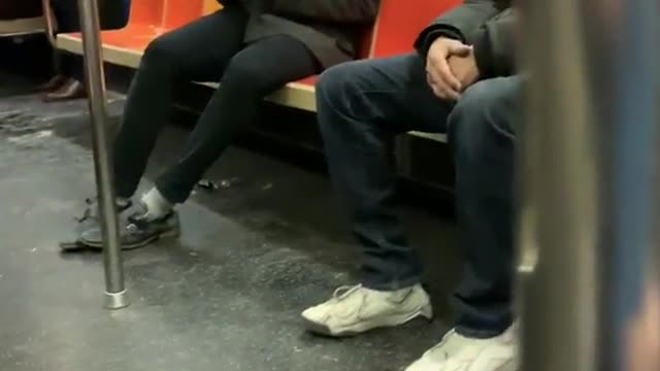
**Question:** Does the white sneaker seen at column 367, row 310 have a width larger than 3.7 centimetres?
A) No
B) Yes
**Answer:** B

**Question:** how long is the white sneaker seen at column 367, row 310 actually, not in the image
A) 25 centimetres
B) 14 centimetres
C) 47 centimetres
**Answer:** A

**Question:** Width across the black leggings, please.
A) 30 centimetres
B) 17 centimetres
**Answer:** A

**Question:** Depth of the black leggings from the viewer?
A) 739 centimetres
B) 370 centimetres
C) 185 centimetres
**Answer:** B

